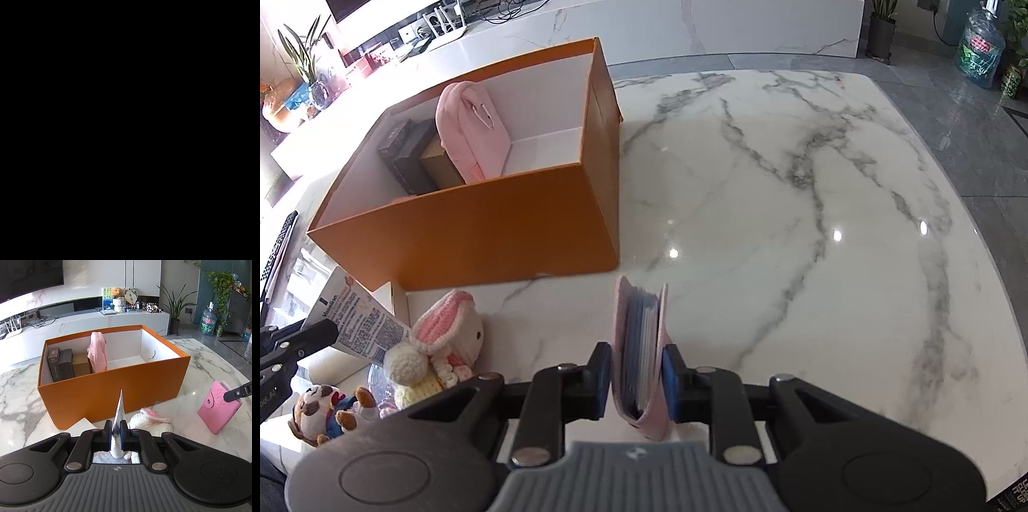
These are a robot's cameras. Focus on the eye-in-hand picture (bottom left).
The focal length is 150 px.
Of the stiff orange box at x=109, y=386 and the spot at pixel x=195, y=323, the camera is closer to the stiff orange box at x=109, y=386.
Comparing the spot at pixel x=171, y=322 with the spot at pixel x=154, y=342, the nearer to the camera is the spot at pixel x=154, y=342.
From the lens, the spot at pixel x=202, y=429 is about 0.3 metres away.
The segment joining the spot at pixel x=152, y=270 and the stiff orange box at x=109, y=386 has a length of 1.9 metres.
